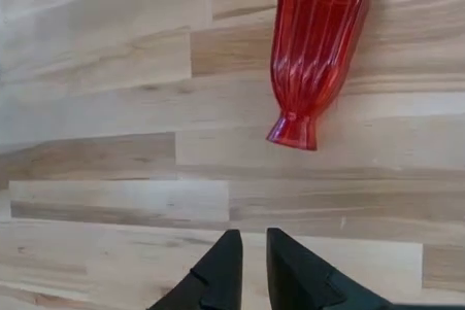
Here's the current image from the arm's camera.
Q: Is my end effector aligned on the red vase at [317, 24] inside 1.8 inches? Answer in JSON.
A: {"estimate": false}
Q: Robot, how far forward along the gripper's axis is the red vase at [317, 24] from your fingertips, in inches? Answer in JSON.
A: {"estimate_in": 5.0}
